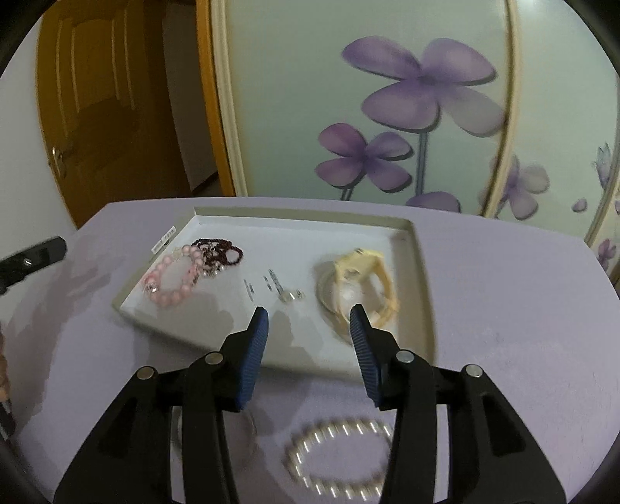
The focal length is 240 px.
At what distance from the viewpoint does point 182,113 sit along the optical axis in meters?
1.53

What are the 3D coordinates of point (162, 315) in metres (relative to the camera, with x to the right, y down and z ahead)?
(-0.147, 0.063, 0.200)

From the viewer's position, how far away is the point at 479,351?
0.515 ft

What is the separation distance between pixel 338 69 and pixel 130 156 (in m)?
1.33

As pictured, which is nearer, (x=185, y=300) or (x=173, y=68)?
(x=185, y=300)

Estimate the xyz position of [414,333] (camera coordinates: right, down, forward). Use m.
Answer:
(0.086, 0.067, 0.175)

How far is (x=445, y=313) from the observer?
0.19 m

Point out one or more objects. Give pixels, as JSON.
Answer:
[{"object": "wooden door", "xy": [97, 97]}, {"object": "pearl bracelet", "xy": [337, 461]}, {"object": "faint clear ring", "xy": [247, 433]}]

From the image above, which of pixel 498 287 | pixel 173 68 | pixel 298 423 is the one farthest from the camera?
pixel 173 68

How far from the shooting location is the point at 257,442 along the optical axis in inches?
4.76

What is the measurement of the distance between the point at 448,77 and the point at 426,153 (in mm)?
236

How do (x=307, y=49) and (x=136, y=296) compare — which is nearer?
(x=136, y=296)

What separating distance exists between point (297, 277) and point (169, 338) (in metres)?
0.14

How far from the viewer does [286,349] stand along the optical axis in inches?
7.00

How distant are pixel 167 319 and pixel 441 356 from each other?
0.25 metres

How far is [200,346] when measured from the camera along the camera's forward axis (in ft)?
0.52

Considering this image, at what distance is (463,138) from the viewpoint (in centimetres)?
50.5

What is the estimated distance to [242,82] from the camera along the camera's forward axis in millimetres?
516
